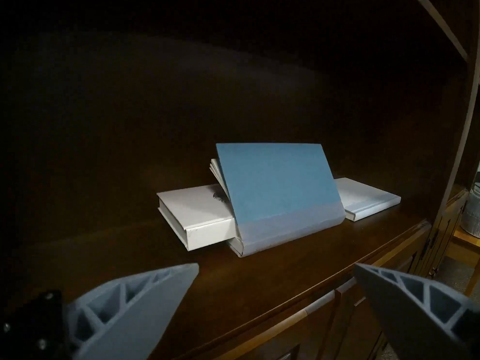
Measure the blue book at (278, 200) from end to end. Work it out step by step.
Physical size ~ 17.3 cm
Edge pixels: (260, 143), (291, 240)
Size in the image = sqrt((291 - 260)**2 + (240 - 143)**2) = 102 px
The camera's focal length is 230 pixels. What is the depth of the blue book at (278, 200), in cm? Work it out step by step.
Depth = focal length * physical size / size in the image = 230 * 17.3 / 102 = 39.0 cm
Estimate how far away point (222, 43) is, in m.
0.384
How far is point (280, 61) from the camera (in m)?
0.470
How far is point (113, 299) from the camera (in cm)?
6.8
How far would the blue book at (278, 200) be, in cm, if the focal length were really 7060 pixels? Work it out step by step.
Depth = focal length * physical size / size in the image = 7060 * 17.3 / 102 = 1197.4 cm
